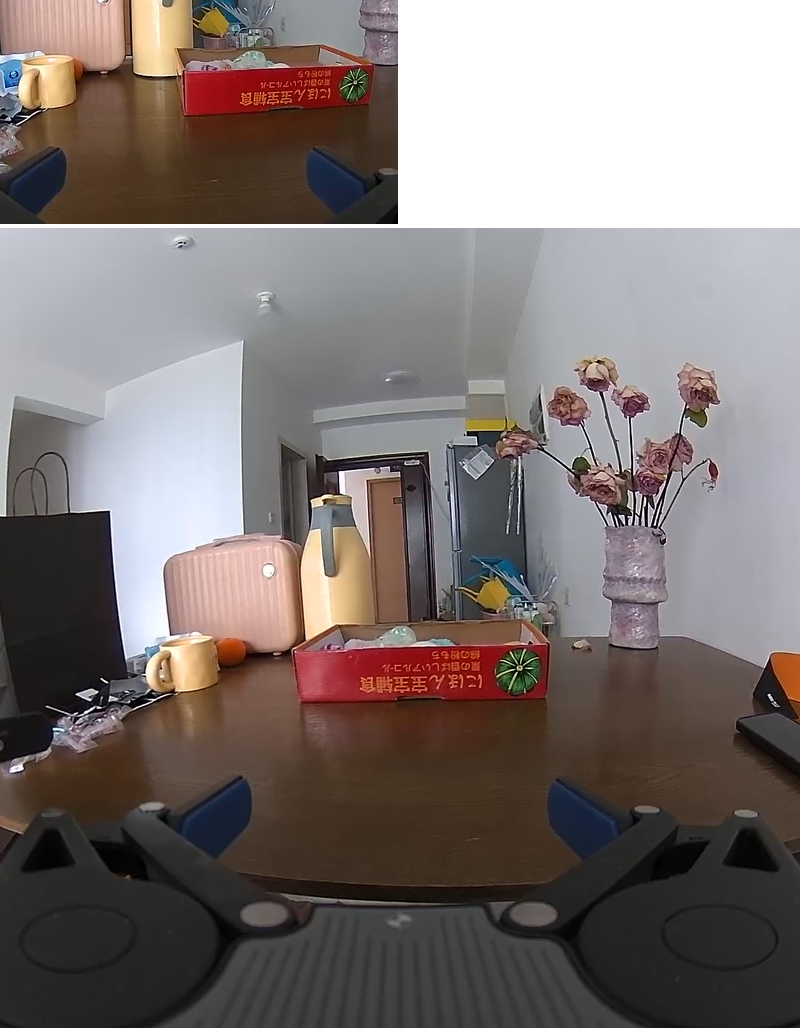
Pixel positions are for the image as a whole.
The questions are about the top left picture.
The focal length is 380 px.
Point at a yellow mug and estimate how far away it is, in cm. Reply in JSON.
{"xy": [48, 82], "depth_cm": 60.2}
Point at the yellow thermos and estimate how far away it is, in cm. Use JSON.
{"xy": [162, 16], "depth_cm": 80.7}
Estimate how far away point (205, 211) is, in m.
0.319
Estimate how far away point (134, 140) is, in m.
0.487
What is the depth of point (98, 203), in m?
0.330
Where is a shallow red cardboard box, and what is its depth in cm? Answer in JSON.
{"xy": [274, 90], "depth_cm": 57.8}
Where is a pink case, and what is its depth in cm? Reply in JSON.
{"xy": [61, 19], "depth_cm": 81.9}
